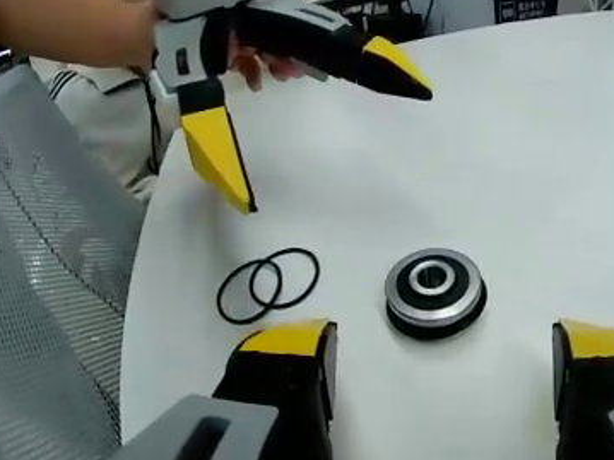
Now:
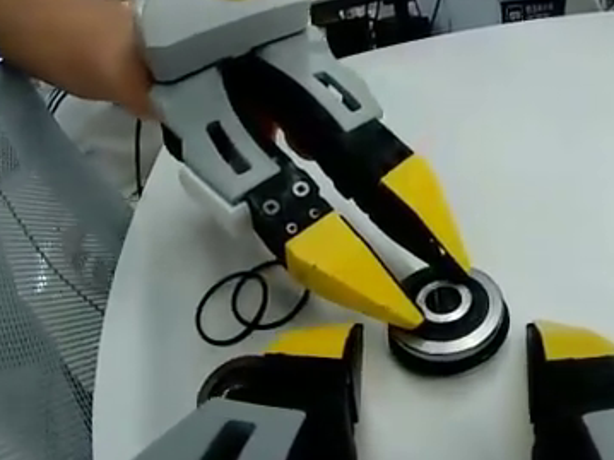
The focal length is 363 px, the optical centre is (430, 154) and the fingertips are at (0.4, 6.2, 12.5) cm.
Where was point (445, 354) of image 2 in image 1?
[432, 321]
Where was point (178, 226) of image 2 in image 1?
[197, 214]
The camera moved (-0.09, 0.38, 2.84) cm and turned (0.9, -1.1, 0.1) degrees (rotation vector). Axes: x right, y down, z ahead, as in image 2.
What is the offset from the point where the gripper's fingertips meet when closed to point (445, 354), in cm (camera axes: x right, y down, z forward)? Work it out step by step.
Same point in image 1: (432, 321)
Lens distortion: too large to triangulate
Estimated depth ≈ 10.5 cm
Right of the camera ≈ 0.5 cm
Down from the camera ≈ 6.5 cm
Offset = (right, down, depth) - fingertips = (0.5, 6.5, 10.5) - (0.4, 6.2, 12.5) = (0.1, 0.3, -2.0) cm
Between the fingers? yes
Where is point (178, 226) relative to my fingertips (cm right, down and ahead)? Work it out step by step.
Same point in image 1: (197, 214)
Lens distortion: too large to triangulate
Estimated depth ≈ 20.7 cm
Right of the camera ≈ -17.8 cm
Down from the camera ≈ 5.1 cm
Offset = (right, down, depth) - fingertips = (-17.8, 5.1, 20.7) - (0.4, 6.2, 12.5) = (-18.2, -1.1, 8.2) cm
Between the fingers? no
